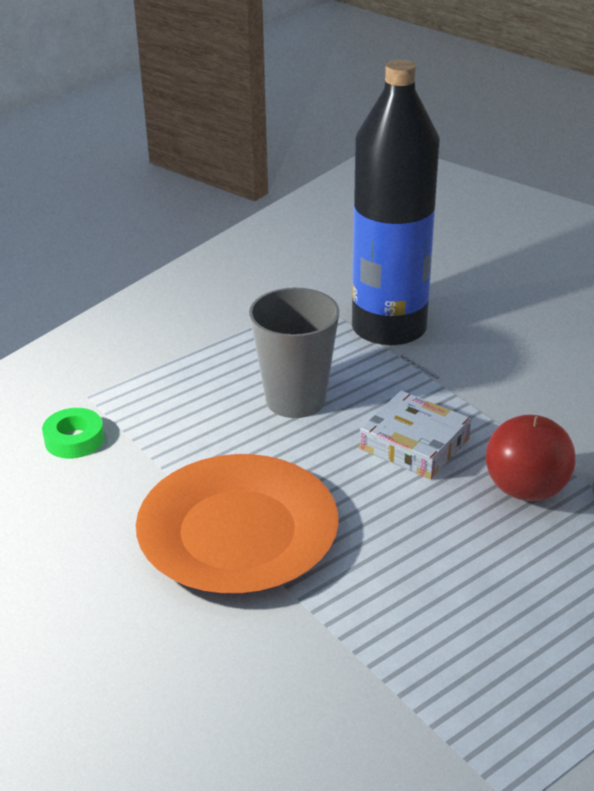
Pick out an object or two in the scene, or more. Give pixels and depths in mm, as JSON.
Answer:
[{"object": "plate", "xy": [237, 523], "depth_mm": 1046}]

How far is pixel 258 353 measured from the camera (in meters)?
1.15

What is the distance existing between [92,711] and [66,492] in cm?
26.5

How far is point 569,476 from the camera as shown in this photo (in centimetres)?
104.4

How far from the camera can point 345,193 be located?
1.59 meters

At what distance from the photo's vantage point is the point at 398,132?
114.3 cm

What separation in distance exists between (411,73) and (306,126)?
2665mm

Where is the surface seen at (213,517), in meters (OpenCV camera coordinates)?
(-0.078, 0.114, 1.052)

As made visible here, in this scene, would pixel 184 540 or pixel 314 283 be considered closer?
pixel 184 540

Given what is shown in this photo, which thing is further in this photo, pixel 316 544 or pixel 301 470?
pixel 301 470

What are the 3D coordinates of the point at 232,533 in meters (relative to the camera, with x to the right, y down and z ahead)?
(-0.059, 0.127, 1.035)

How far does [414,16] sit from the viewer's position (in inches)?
177.53

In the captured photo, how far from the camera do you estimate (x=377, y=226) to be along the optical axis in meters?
1.20

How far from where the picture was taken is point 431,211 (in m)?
1.21

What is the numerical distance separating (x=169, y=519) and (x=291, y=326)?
0.26m

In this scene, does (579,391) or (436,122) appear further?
(436,122)

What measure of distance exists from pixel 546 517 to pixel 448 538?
0.10m

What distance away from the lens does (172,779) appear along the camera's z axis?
0.83 meters
